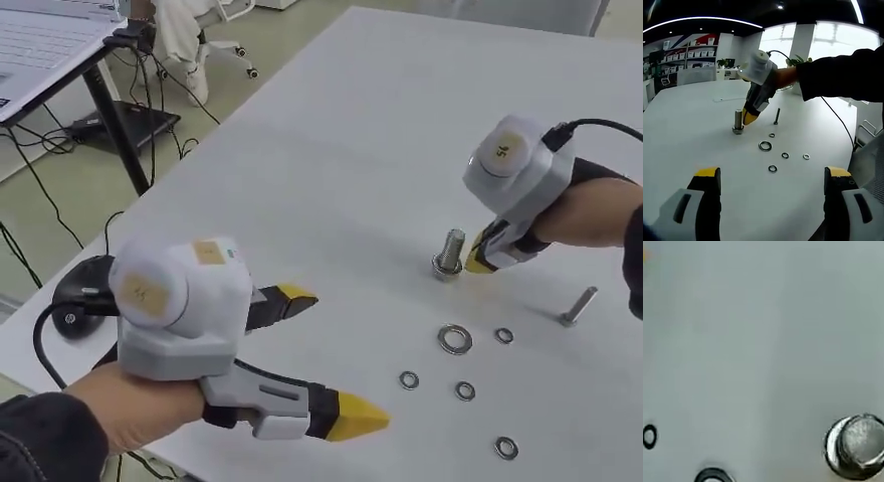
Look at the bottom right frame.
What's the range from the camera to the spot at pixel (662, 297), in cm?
23.7 cm
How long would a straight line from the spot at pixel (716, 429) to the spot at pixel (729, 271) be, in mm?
139 mm
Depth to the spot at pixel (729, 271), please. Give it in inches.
8.7 in
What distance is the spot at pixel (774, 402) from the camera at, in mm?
156 mm
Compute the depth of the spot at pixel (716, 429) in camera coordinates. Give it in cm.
16.1 cm
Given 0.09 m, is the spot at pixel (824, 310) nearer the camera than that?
no
